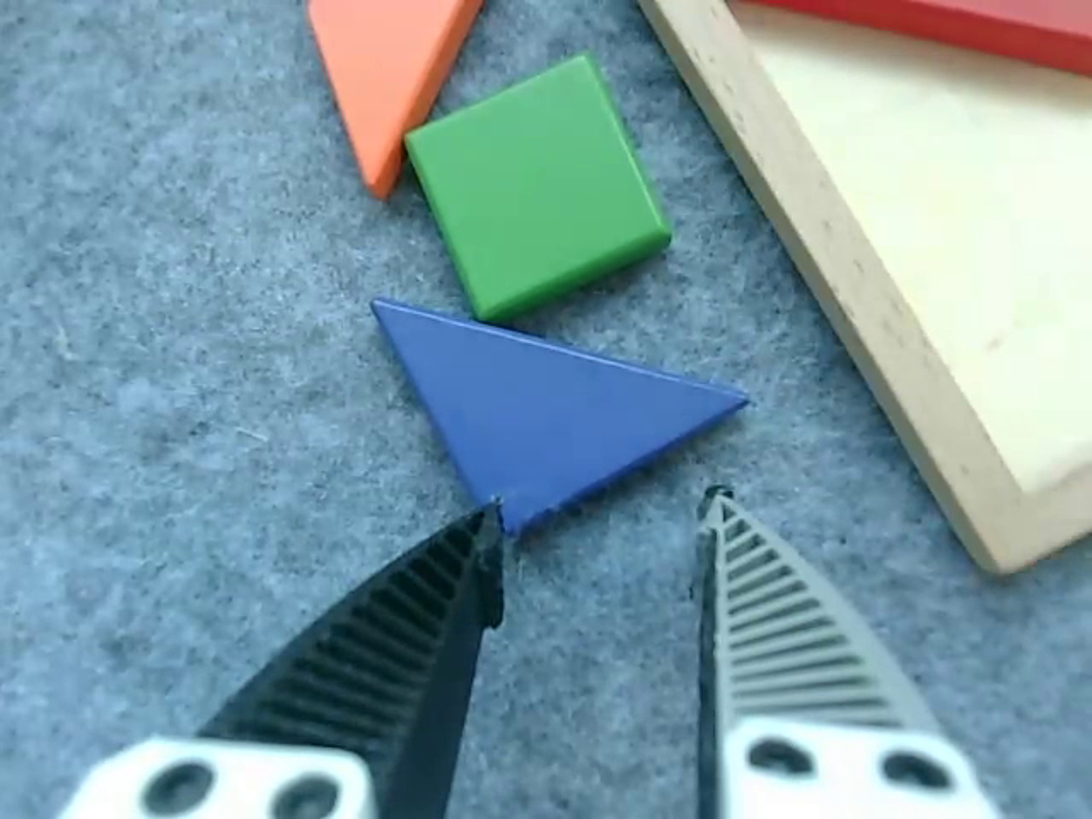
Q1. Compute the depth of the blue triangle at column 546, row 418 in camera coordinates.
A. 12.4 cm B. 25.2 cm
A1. A.

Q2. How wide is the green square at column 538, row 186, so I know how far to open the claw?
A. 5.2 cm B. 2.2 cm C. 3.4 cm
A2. C.

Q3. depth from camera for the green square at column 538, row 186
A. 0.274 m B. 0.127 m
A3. B.

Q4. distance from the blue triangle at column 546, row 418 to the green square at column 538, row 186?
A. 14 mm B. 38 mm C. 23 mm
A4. B.

